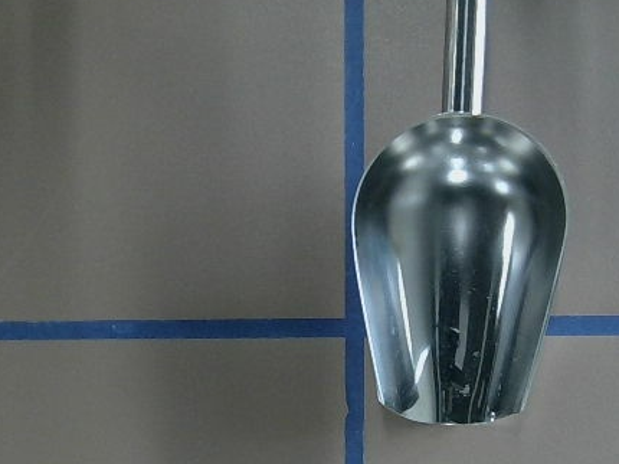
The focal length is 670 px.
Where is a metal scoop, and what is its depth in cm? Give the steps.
Position in the image: (457, 268)
Edge pixels: (354, 203), (565, 203)
Size in the image = 565 - 354 = 211 px
Real size ≈ 9.5 cm
Distance from the camera = focal length * real size / size in the image = 670 * 9.5 / 211 = 30.2 cm
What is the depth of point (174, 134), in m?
0.349
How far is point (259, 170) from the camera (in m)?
0.347
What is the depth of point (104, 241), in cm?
35.1
